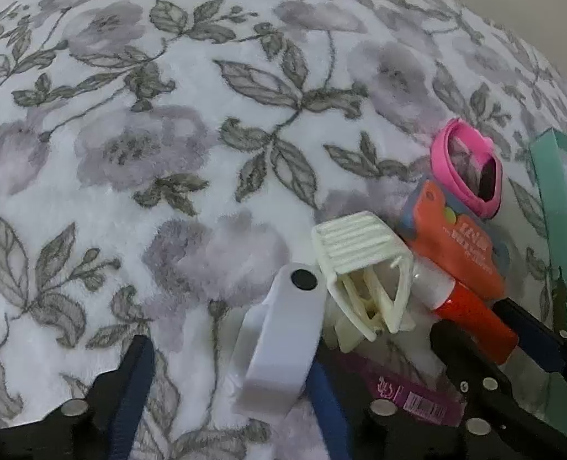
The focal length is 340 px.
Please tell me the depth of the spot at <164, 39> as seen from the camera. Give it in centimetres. 19.4 cm
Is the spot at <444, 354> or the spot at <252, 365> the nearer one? The spot at <252, 365>
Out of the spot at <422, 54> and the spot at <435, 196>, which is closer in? The spot at <435, 196>
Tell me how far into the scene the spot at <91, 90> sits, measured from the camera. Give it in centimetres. 17.4 cm
